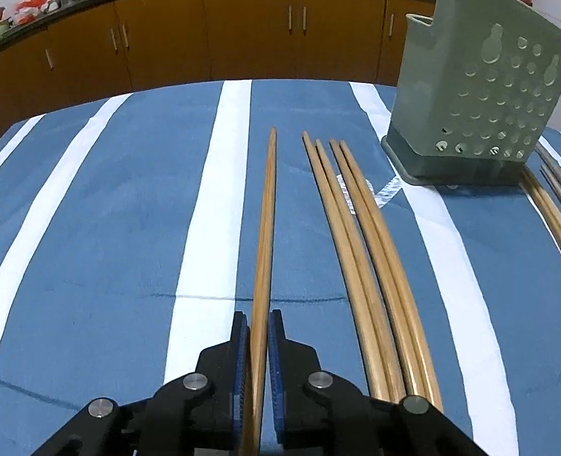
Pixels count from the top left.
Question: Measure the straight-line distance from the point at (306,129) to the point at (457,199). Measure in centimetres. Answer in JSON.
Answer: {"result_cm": 12.3}

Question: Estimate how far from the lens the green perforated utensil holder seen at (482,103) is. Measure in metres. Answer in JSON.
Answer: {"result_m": 0.150}

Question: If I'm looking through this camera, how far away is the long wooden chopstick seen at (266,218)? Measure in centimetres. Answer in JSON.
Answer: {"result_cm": 16.6}

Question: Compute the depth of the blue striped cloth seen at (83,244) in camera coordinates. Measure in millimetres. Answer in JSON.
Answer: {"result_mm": 151}

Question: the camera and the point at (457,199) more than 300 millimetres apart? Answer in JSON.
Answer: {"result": false}

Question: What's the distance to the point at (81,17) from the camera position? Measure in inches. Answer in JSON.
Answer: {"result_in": 34.8}

